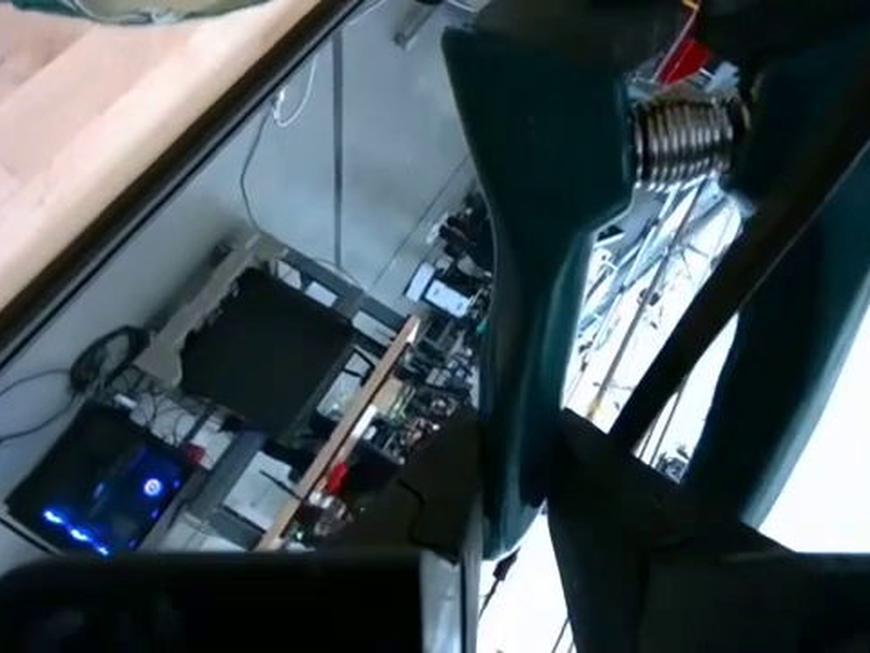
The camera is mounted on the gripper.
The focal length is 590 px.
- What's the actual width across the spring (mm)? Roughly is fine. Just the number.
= 11
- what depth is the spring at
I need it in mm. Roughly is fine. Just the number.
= 78
